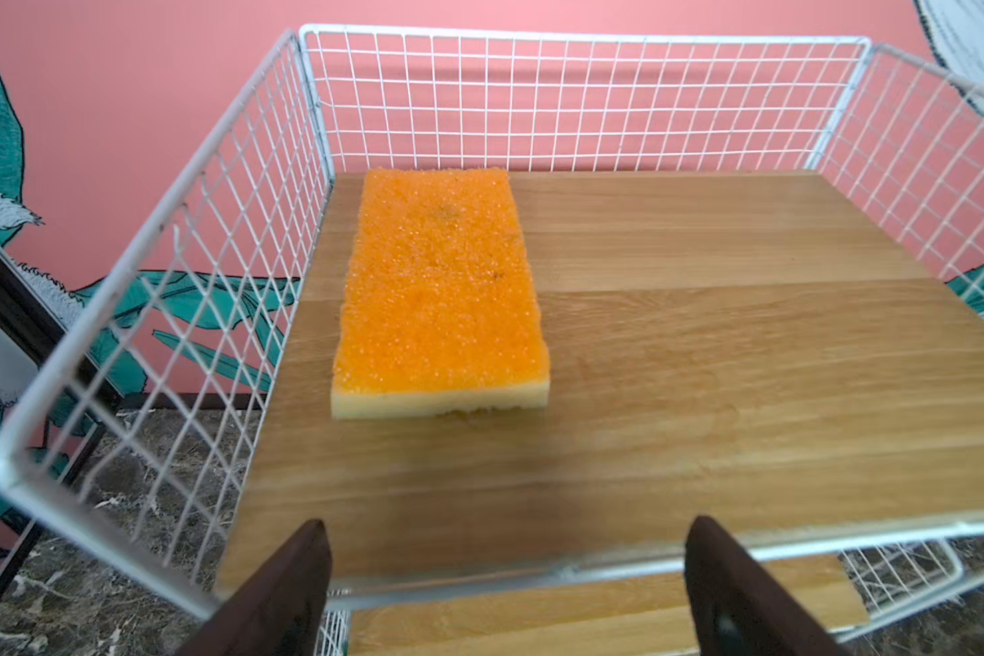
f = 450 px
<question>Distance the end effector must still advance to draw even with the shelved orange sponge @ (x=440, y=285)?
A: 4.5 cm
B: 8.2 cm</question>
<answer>B</answer>
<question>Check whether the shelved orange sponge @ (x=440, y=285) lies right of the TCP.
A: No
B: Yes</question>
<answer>A</answer>
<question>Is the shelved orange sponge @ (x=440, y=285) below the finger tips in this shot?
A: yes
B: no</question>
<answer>B</answer>
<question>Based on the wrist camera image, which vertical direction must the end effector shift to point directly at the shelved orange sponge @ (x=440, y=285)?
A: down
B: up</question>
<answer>B</answer>
